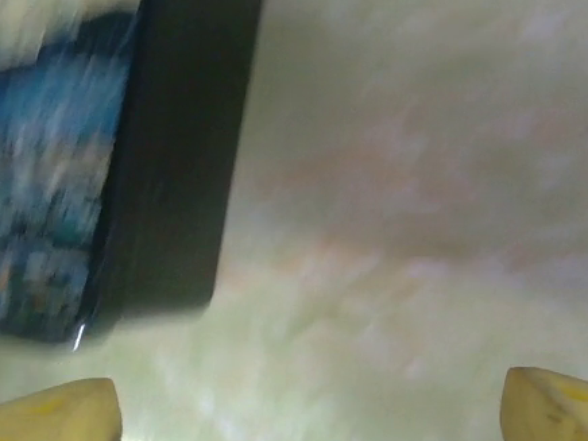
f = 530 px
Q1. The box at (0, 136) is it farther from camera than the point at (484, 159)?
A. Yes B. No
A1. B. No

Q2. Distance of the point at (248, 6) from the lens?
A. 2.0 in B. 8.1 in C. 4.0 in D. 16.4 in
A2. B. 8.1 in

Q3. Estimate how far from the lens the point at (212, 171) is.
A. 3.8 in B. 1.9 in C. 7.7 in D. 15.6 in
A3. C. 7.7 in

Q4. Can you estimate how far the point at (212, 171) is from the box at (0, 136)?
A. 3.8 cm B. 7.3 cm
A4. B. 7.3 cm

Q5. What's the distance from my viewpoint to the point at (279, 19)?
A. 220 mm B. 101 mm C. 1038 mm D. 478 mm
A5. A. 220 mm

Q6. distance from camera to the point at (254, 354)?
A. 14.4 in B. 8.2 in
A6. B. 8.2 in

